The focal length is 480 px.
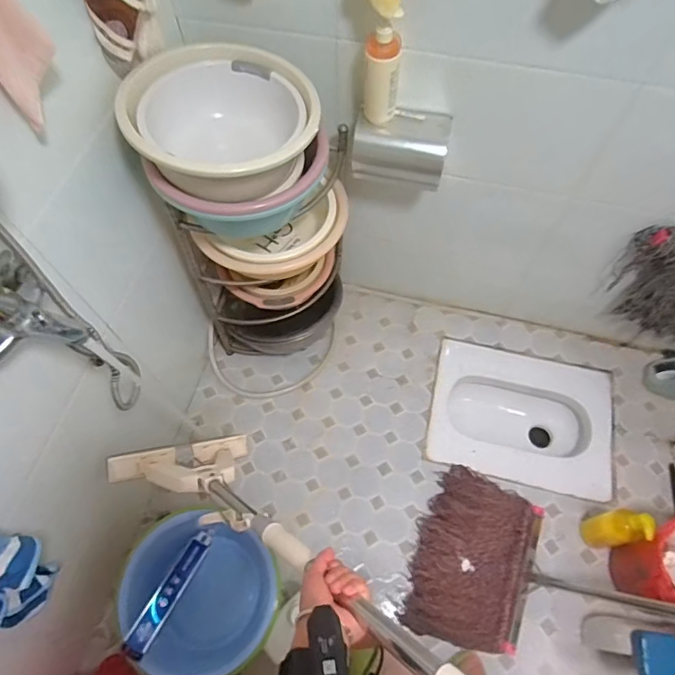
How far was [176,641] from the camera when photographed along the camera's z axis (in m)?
0.951

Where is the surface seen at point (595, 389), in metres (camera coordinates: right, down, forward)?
(0.806, 0.162, 1.492)

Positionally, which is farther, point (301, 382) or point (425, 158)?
point (301, 382)

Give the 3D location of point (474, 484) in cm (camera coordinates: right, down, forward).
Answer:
(38.7, 41.6, 134.8)

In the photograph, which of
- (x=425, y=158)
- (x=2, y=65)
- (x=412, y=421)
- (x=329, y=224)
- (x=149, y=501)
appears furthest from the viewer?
(x=412, y=421)

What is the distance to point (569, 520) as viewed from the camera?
1.331 metres

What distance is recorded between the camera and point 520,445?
155.6 cm

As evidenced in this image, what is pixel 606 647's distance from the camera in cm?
112.3

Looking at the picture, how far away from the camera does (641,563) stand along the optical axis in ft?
3.639

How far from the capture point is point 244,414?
146.8cm

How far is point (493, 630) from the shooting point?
117.6 centimetres

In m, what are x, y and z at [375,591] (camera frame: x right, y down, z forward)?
(0.100, 0.665, 1.246)

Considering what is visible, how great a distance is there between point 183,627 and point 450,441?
853 mm

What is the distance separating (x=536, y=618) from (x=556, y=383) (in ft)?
2.186

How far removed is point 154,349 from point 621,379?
140.1 cm

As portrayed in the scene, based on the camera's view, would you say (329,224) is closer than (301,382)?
Yes

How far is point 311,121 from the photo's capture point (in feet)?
2.844

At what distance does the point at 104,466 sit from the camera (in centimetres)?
106.4

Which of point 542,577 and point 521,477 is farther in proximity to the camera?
point 521,477

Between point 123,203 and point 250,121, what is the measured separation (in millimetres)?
303

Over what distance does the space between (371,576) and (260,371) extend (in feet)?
2.227

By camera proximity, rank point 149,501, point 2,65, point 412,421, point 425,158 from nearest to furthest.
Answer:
point 2,65
point 425,158
point 149,501
point 412,421

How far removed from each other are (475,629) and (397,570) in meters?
0.225
